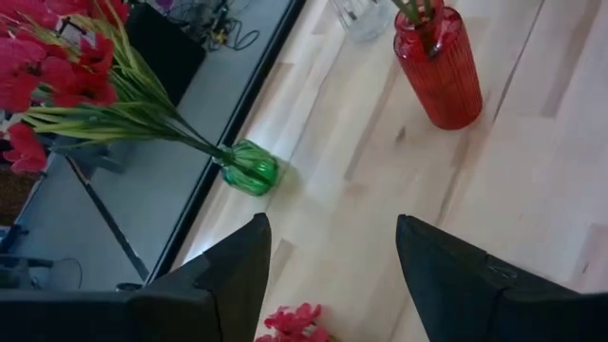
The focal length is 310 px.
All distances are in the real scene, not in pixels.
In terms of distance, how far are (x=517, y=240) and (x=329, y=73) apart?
312 millimetres

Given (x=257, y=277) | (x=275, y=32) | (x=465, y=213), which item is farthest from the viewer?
(x=275, y=32)

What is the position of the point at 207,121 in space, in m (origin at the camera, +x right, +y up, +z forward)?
(-0.734, 0.390, 2.275)

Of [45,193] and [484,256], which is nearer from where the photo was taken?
[484,256]

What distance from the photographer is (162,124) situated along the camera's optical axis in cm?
28.2

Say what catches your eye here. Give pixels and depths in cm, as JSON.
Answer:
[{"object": "loose red sprig", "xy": [295, 322], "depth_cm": 30.2}]

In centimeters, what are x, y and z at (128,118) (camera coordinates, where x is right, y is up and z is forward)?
(-13.8, 4.3, 23.7)

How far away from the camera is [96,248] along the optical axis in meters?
2.599

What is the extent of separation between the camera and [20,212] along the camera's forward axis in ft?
12.648

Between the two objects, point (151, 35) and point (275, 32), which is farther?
point (151, 35)

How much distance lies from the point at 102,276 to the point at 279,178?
2.619 metres

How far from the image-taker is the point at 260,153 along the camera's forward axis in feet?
1.371

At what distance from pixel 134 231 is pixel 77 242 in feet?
3.244

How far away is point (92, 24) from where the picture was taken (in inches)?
6.96

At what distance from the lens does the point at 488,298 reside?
60 mm

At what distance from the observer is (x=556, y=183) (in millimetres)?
246

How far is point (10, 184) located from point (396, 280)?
511.1cm

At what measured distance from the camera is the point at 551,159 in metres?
0.254
